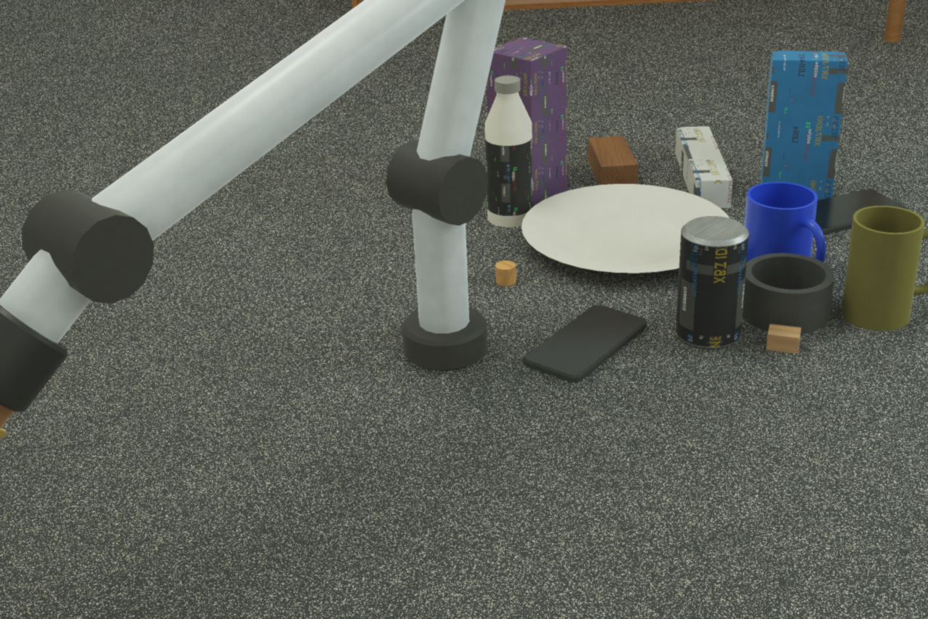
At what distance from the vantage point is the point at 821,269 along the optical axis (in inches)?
51.10

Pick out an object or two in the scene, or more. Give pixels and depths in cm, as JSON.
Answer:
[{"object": "box", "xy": [804, 119], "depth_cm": 151.3}, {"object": "phone", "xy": [585, 343], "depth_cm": 125.7}]

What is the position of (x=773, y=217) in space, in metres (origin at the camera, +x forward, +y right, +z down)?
(1.329, 0.334, -0.100)

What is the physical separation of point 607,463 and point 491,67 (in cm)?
61.7

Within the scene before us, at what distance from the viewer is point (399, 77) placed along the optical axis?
2061 millimetres

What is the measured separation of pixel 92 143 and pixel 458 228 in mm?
871

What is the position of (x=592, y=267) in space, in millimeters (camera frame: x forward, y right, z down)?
(1385, 144, -48)

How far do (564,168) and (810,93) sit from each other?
316 mm

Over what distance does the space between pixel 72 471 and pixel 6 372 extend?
0.885 ft

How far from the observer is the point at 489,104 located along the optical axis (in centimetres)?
154.4

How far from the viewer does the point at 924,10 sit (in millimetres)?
2294

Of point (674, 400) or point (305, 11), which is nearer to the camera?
point (674, 400)

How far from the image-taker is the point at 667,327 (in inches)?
51.02

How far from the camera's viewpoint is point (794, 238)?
4.394 feet

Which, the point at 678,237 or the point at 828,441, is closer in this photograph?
the point at 828,441

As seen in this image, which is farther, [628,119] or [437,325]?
[628,119]

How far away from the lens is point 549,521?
102.1cm

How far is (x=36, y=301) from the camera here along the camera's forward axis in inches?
34.41
